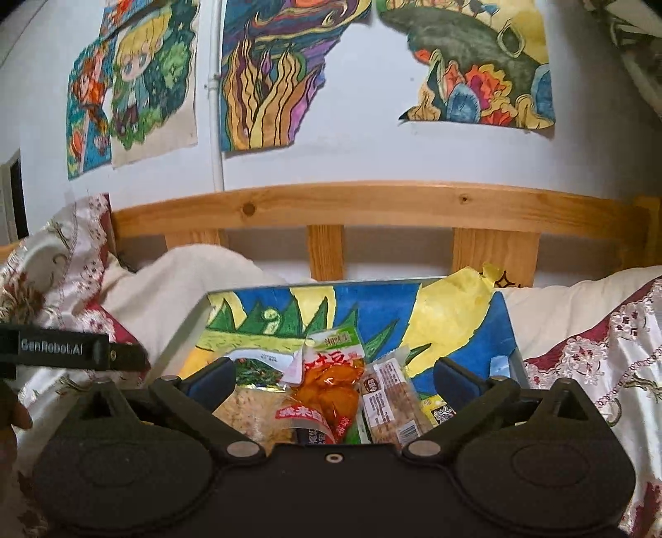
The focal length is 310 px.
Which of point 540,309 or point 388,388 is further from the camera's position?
point 540,309

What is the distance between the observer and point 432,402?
23.2 cm

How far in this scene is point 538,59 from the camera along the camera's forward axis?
287mm

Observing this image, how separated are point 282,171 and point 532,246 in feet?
1.230

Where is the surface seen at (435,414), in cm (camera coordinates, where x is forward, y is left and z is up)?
(21.2, -7.7, -9.8)

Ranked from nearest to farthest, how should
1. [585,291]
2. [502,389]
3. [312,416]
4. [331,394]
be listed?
[502,389] < [312,416] < [331,394] < [585,291]

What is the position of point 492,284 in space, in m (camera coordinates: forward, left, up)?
(0.303, -0.170, 0.001)

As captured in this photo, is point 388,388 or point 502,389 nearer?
point 502,389

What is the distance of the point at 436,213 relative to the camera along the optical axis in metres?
0.354

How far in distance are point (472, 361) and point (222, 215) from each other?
14.86 inches

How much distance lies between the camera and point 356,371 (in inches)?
9.40

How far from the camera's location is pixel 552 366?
0.729 feet

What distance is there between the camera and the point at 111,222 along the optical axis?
0.472m

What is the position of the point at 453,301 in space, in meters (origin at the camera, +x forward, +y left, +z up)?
(0.321, -0.129, -0.018)

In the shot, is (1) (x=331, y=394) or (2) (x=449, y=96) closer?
(1) (x=331, y=394)

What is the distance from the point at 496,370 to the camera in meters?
0.233

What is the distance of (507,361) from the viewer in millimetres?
232

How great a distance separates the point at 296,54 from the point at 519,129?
34.9 centimetres

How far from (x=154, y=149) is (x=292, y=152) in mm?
296

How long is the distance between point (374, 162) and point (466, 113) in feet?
0.505

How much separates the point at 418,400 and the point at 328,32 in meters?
0.490

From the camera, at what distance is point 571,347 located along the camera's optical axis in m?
0.220

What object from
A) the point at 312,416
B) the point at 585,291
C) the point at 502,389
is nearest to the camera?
the point at 502,389
